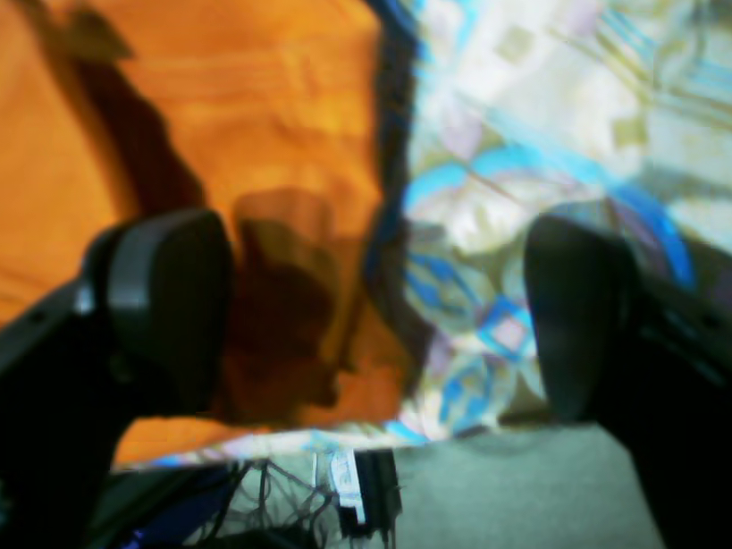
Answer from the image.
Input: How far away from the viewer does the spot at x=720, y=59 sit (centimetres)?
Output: 10.7
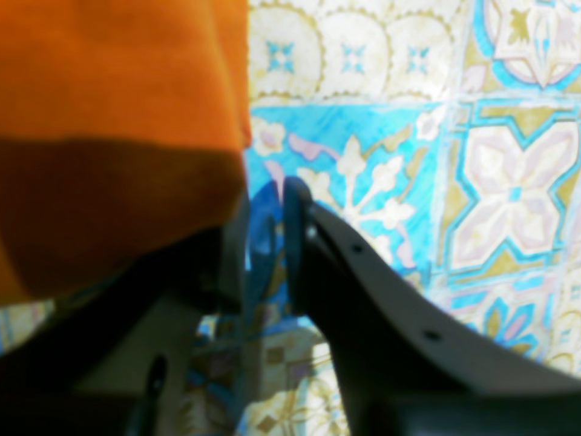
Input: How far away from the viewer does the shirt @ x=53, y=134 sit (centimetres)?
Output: 8.6
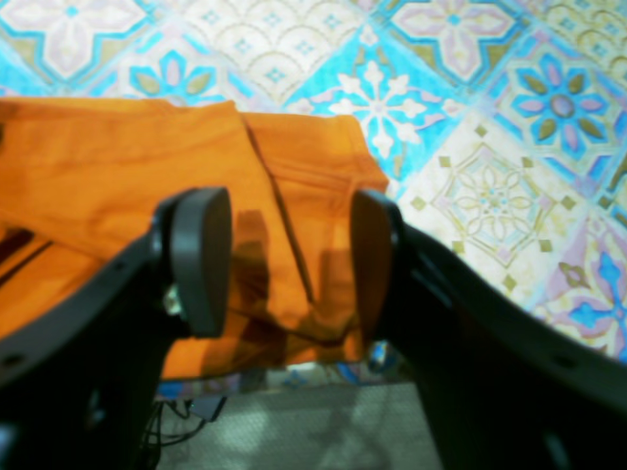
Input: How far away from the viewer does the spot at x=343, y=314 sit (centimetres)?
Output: 17.7
